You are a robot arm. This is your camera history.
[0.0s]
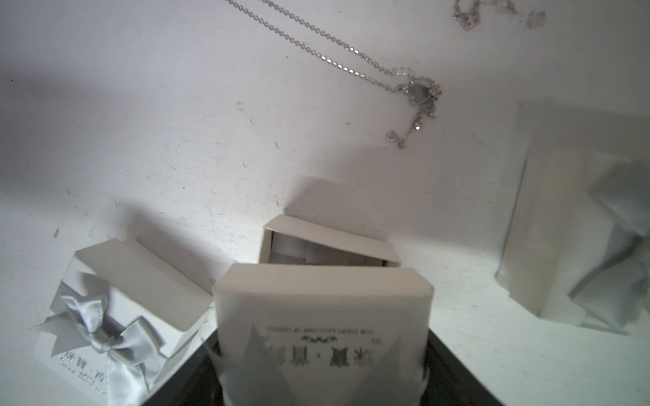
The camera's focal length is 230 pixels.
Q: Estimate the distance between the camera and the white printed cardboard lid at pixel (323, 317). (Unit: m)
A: 0.071 meters.
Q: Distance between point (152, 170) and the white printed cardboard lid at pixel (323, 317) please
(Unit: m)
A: 0.149 meters.
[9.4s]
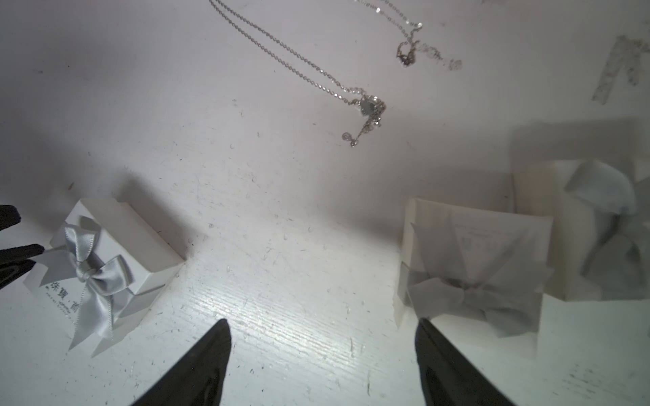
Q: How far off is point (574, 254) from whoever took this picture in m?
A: 0.121 meters.
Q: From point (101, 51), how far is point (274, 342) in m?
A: 0.276 meters.
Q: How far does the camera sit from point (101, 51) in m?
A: 0.201 meters.
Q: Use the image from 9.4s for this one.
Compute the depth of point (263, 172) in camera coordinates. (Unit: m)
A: 0.181 meters.
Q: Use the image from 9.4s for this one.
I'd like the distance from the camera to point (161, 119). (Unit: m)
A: 0.192 meters.
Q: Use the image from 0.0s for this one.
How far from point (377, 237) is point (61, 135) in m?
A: 0.221 meters.
